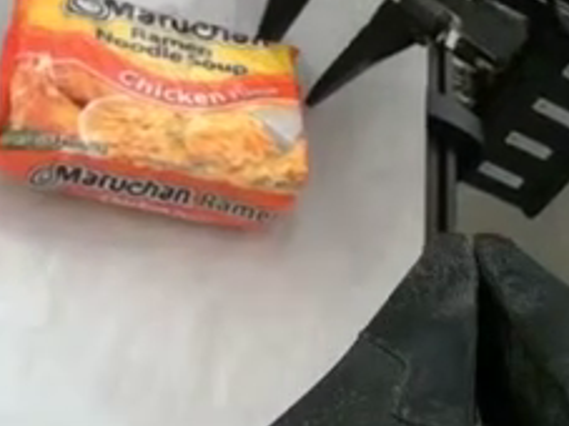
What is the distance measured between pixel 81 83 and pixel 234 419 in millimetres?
145

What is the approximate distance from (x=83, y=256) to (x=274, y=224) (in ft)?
0.290

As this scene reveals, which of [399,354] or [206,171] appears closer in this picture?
[399,354]

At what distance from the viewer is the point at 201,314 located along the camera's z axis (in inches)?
12.97

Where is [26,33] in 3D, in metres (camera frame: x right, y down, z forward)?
(-0.105, -0.074, 0.345)

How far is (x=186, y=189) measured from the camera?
0.333m

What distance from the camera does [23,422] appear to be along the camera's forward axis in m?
0.276

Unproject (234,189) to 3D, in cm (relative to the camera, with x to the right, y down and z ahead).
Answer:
(-1.9, -1.0, 33.8)

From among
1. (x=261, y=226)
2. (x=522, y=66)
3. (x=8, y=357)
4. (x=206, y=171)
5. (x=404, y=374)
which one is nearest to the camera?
(x=404, y=374)

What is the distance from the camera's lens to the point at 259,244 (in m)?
0.364

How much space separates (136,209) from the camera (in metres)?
0.351

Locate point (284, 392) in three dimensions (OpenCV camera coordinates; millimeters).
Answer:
(1, 68, 320)

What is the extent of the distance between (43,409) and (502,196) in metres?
0.571

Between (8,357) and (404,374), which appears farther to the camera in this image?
(8,357)

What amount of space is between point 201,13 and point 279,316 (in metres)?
0.200

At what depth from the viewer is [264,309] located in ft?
1.122

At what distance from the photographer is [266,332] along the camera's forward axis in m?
0.336

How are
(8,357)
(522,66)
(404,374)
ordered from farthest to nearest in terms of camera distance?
(522,66), (8,357), (404,374)

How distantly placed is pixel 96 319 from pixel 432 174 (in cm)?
22.2

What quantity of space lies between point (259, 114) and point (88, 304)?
0.353 feet

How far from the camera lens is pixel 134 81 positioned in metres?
0.349

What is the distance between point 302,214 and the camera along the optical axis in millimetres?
387
